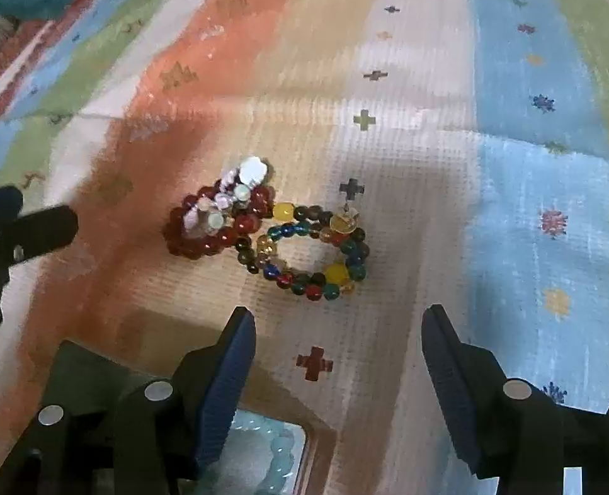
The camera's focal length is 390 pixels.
Q: What's the range from the camera to pixel 410,14? Answer in a sentence.
A: As far as I can tell, pixel 410,14 is 32.9 cm from the camera.
Q: What's the range from the camera to pixel 92,131? Answer in a sentence.
A: As far as I can tell, pixel 92,131 is 32.9 cm from the camera.
Q: What's the range from the camera to pixel 482,49? Answer in a sentence.
A: As far as I can tell, pixel 482,49 is 29.3 cm from the camera.
Q: What's the range from the camera to pixel 575,267? Answer in a sentence.
A: As far as I can tell, pixel 575,267 is 20.2 cm from the camera.
Q: What's the range from the camera to pixel 211,421? Answer in a sentence.
A: As far as I can tell, pixel 211,421 is 8.1 cm from the camera.
